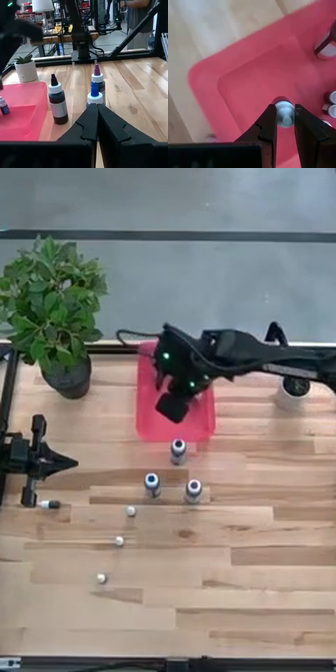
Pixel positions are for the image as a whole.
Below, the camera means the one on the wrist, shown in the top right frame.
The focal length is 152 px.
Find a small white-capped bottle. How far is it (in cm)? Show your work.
Position in the image: (284, 115)
Edge pixels: (284, 100), (287, 127)
Size in pixels = √((287 - 284)² + (127 - 100)²) = 27 px
Real size ≈ 2.0 cm
Distance = focal length · real size / size in pixels = 152 · 2.0 / 27 = 11.3 cm
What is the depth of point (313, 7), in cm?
24.5
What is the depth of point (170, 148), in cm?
3.5
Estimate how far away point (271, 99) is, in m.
0.24
